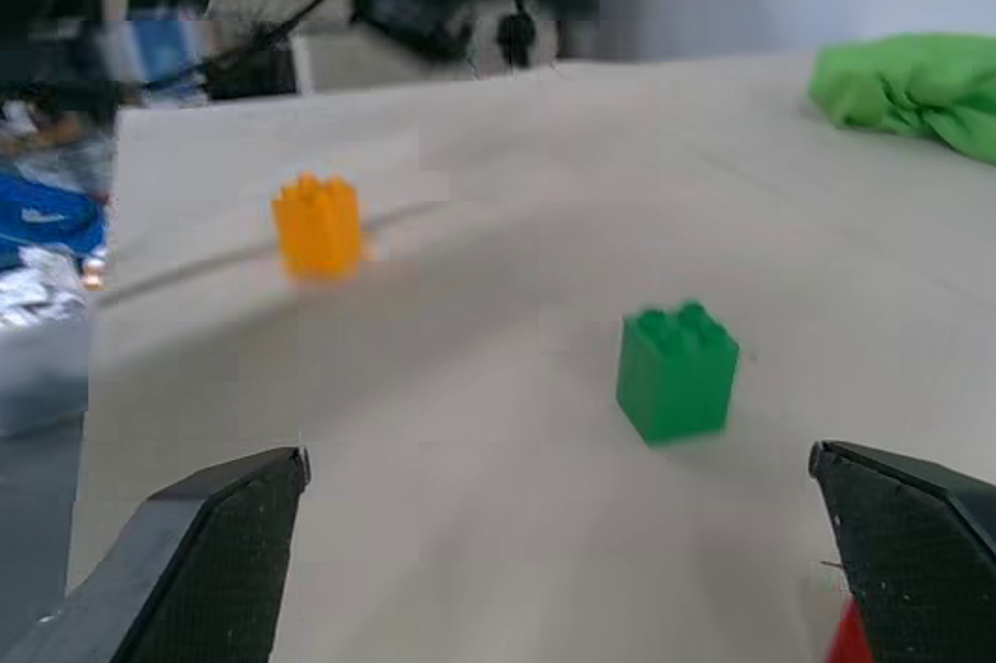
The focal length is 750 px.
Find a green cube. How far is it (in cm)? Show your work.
Location: (679, 359)
Edge pixels: (671, 440), (685, 304)
Apparent span = √((685 − 671)² + (440 − 304)²) = 137 px
Actual span ≈ 5.0 cm
Depth = focal length × actual span / apparent span = 750 × 5.0 / 137 = 27.4 cm
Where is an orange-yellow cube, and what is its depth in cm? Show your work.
Location: (316, 213)
Edge pixels: (312, 176), (323, 277)
Apparent span = √((323 − 312)² + (277 − 176)²) = 102 px
Actual span ≈ 5.1 cm
Depth = focal length × actual span / apparent span = 750 × 5.1 / 102 = 37.5 cm
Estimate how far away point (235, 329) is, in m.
0.345
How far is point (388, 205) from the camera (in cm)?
46.1
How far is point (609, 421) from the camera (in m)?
0.286
